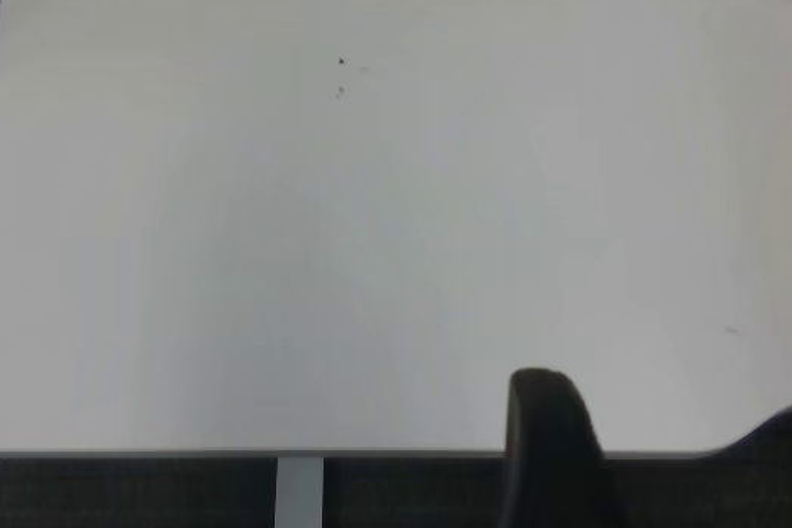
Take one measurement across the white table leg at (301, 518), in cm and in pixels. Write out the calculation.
Actual size ~ 6.2 cm
Edge pixels: (275, 518), (321, 519)
Apparent size = sqrt((321 - 275)**2 + (519 - 518)**2) = 46 px
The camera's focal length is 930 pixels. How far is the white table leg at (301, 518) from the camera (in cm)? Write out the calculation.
Distance from the camera = focal length * actual size / apparent size = 930 * 6.2 / 46 = 125.3 cm
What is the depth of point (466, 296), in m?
0.512
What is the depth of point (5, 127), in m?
0.575
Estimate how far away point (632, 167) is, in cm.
54.1
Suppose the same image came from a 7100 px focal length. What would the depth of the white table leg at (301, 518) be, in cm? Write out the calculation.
Distance from the camera = focal length * actual size / apparent size = 7100 * 6.2 / 46 = 957.0 cm
